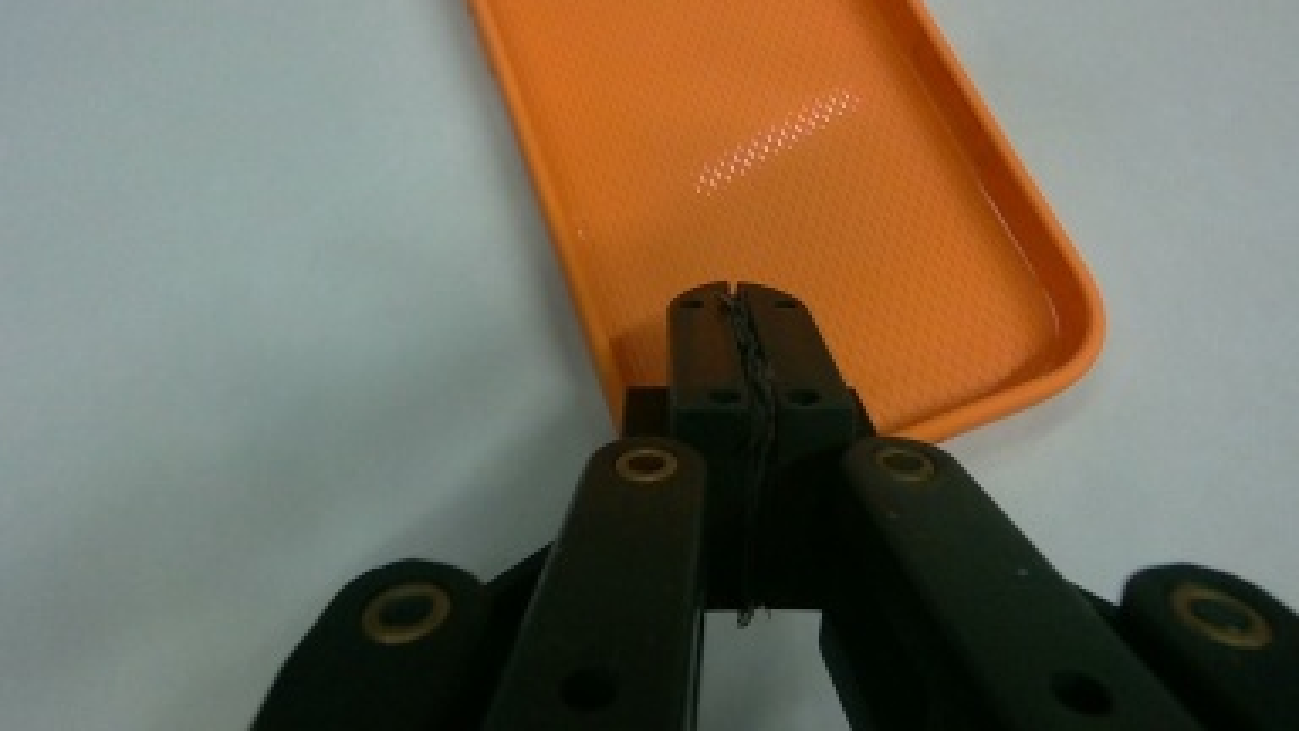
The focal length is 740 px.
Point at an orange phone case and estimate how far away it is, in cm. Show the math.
Position in the image: (759, 137)
Endpoints: (548, 229), (970, 82)
Apparent span = √((970 − 548)² + (229 − 82)²) = 447 px
Physical span ≈ 7.2 cm
Depth = focal length × physical span ÷ apparent span = 740 × 7.2 ÷ 447 = 11.9 cm
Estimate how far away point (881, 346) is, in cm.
10.6
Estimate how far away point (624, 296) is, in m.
0.109
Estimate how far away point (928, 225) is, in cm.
11.3
